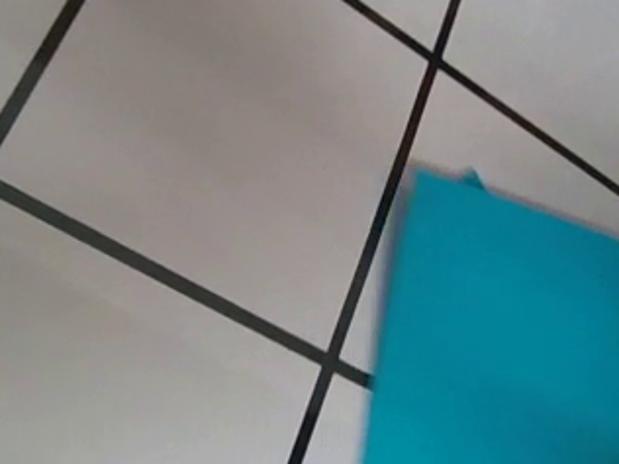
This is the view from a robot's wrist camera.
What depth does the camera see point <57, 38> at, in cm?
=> 18.1 centimeters
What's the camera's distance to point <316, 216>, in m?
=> 0.209 meters
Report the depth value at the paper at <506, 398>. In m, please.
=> 0.231 meters
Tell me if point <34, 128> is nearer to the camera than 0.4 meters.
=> Yes
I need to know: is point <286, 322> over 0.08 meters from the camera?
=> Yes
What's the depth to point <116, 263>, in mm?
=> 179 millimeters
